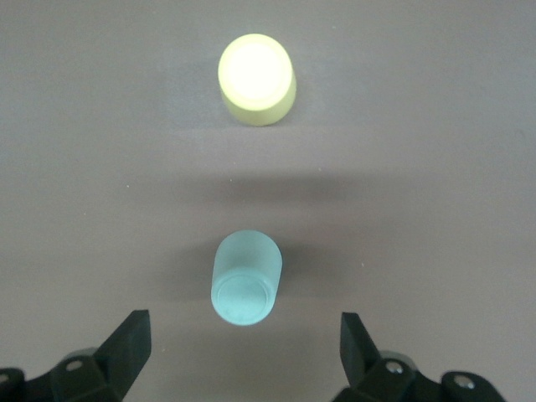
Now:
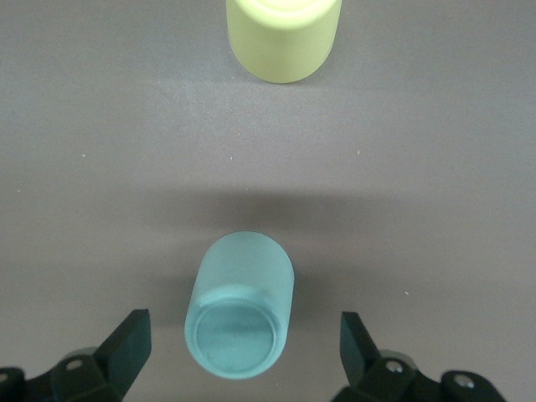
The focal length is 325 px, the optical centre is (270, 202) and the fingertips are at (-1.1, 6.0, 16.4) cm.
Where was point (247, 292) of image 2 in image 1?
[249, 271]
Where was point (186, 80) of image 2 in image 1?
[194, 129]
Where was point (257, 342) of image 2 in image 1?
[257, 300]
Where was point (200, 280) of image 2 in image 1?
[217, 265]
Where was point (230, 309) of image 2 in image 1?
[239, 282]
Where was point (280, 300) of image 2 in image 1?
[271, 275]
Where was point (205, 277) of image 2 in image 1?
[221, 262]
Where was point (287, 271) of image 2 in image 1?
[276, 257]
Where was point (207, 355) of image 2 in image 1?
[225, 311]
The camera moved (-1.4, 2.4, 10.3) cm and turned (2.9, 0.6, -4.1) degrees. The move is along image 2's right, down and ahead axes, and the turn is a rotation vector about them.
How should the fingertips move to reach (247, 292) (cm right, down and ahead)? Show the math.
In image 1: (249, 271)
Lens distortion: small
Corrected for the turn = (249, 271) rotated by (-2.9, -0.6, 4.1) degrees = (240, 287)
Disparity in x = 240 - 247 = -7 px, too small to triangulate
Depth by eye ≈ 17.4 cm
Right of the camera = (x - centre x) * depth / focal length = (247 - 270) * 17.4 / 325 = -1.2 cm
Down from the camera = (y - centre y) * depth / focal length = (292 - 202) * 17.4 / 325 = 4.8 cm
Offset = (right, down, depth) - fingertips = (-1.2, 4.8, 17.4) - (-1.1, 6.0, 16.4) = (-0.1, -1.2, 1.0) cm
Would closing now pinch that exact spot? maybe
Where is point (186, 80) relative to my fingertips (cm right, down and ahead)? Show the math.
In image 1: (194, 129)
Lens distortion: small
Corrected for the turn = (194, 129) rotated by (-2.9, -0.6, 4.1) degrees = (196, 141)
Disparity in y = 141 - 80 = 61 px
Pixels from centre = 141 - 202 = -61 px
Depth = (focal length * move down - pixels from centre * move ahead) / disparity = (325 * 2.4 - (-61) * 10.3) / 61 = (780 - (-628.3)) / 61 = 1408.3 / 61 = 23.1 cm
Right of the camera = (x - centre x) * depth / focal length = (186 - 270) * 23.1 / 325 = -6.0 cm
Down from the camera = (y - centre y) * depth / focal length = (80 - 202) * 23.1 / 325 = -8.7 cm
Offset = (right, down, depth) - fingertips = (-6.0, -8.7, 23.1) - (-1.1, 6.0, 16.4) = (-4.9, -14.7, 6.7) cm
Would closing now pinch that exact spot? no
